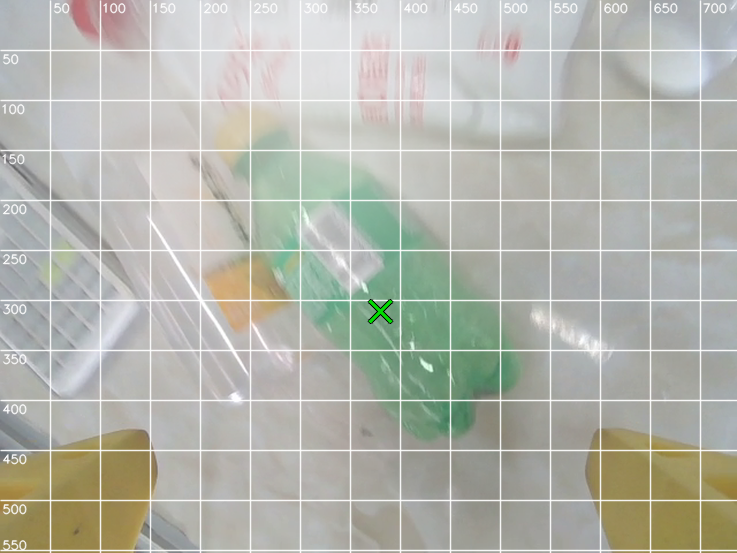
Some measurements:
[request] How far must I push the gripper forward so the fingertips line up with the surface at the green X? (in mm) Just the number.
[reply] 81
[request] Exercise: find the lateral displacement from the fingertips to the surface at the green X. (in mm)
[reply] right 4
